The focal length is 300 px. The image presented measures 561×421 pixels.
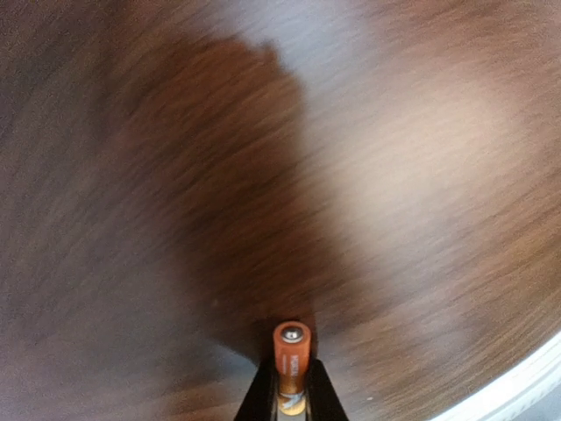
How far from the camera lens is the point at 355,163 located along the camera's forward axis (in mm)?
65

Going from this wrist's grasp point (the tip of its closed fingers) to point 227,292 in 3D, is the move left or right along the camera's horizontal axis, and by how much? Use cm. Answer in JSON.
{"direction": "left", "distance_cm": 1.8}

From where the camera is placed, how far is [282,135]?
61mm

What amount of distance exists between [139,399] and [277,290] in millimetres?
88

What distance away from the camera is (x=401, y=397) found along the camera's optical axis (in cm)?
11.8

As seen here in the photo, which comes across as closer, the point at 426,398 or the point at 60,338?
the point at 60,338

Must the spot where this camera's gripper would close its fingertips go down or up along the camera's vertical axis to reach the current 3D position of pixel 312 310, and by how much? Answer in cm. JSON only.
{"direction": "up", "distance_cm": 2.7}

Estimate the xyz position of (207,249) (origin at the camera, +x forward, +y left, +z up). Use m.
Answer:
(0.071, 0.020, -0.007)

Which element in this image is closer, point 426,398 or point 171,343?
point 171,343

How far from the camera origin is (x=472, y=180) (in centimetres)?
7.0

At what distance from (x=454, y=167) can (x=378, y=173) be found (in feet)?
0.073

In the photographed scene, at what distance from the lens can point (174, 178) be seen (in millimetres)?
62

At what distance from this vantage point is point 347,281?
0.262 ft

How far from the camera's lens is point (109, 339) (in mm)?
83

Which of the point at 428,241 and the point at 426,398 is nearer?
the point at 428,241

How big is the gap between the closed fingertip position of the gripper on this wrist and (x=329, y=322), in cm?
2.5

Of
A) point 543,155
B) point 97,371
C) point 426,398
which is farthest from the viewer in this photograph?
point 426,398

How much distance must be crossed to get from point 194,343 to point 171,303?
0.018 meters

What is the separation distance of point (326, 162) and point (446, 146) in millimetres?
31

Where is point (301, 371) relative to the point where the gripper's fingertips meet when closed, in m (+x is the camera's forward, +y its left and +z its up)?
(-0.010, -0.003, 0.006)

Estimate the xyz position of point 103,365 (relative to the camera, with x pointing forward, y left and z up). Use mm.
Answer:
(90, 71, -56)

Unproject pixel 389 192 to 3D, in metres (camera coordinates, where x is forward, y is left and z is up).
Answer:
(0.069, -0.025, 0.007)

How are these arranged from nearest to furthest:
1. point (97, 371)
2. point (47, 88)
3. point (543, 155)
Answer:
point (47, 88), point (543, 155), point (97, 371)

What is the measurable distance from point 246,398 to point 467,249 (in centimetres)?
7.8

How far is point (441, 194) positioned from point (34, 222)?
112 mm

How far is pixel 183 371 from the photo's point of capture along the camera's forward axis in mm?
92

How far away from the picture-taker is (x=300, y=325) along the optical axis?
82 mm
